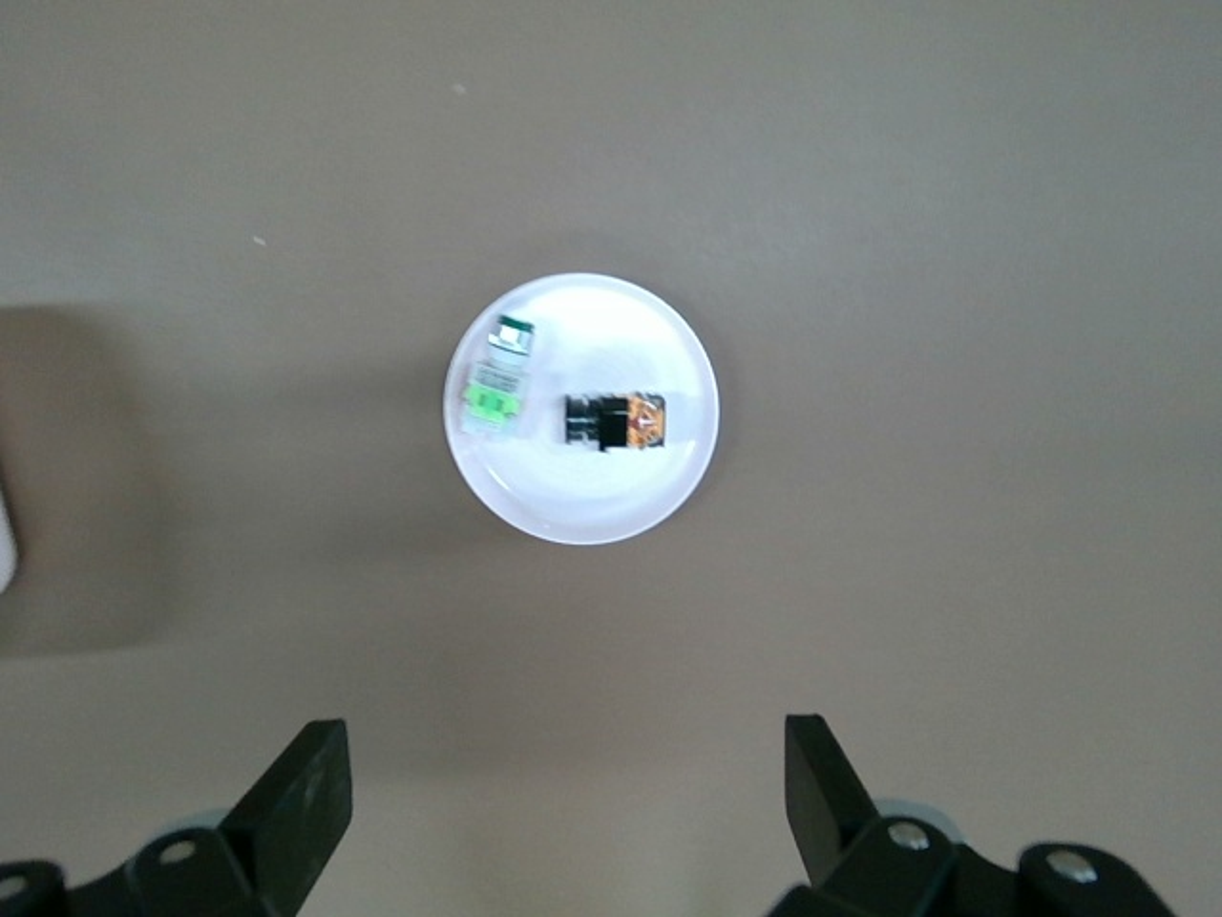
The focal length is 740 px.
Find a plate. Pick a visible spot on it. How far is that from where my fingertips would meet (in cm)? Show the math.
Where the fingertips would meet: pixel (566, 730), depth: about 16.4 cm
Plate: pixel (592, 499), depth: about 53.0 cm
Ahead = object depth - fingertip depth = 53.0 - 16.4 = 36.6 cm
Right of the fingertips: about -0.5 cm
Down from the fingertips: about -3.2 cm
Total distance = sqrt(ahead^2 + right^2 + down^2) = sqrt(36.6^2 + (-0.5)^2 + (-3.2)^2) = 36.7 cm
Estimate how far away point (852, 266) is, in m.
0.494
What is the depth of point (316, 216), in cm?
49.1
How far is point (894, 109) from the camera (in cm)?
47.3
